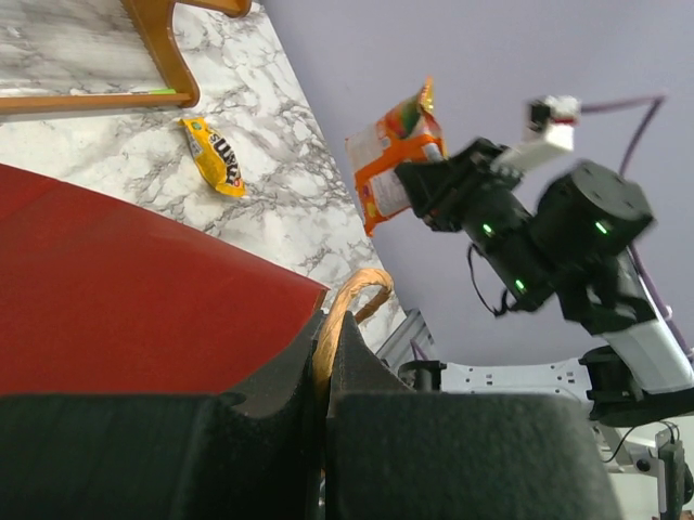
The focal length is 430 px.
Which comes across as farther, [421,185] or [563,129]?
[421,185]

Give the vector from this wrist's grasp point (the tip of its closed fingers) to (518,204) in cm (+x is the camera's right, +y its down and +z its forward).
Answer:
(15.8, -7.4, 23.2)

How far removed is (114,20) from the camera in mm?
535

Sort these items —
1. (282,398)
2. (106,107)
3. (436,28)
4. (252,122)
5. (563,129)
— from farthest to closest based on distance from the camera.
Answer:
(436,28) > (252,122) > (106,107) > (563,129) > (282,398)

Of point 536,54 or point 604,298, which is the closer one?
point 604,298

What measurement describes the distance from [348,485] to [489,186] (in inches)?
15.55

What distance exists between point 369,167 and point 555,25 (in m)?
0.446

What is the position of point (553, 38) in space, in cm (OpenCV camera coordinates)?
(32.9, -37.0, 68.4)

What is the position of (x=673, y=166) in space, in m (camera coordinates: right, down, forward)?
(0.510, -0.157, 0.663)

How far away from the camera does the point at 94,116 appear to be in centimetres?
47.3

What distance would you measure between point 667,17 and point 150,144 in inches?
29.38

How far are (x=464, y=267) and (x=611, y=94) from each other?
38.5 centimetres

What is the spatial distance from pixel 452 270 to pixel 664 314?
47.0cm

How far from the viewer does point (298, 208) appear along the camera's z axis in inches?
28.57

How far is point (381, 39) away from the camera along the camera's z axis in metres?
0.807

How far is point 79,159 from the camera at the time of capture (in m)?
0.443

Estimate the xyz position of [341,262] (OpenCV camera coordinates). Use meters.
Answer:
(-0.018, -0.006, 0.779)

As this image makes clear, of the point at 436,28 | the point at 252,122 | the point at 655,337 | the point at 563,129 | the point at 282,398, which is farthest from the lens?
the point at 436,28

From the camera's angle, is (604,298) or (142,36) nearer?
(604,298)

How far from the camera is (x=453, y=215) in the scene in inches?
16.22

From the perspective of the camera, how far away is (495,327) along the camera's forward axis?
34.58 inches

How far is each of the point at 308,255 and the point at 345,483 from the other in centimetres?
68.2

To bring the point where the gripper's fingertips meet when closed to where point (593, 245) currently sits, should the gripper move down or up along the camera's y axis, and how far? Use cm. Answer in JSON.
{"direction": "up", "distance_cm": 3.4}

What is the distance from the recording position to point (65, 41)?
18.60 inches

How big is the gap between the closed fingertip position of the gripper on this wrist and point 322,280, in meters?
0.568

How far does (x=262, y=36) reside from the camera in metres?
0.807

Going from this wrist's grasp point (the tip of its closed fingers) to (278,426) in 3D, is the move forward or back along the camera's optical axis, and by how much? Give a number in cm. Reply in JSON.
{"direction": "back", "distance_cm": 10.8}
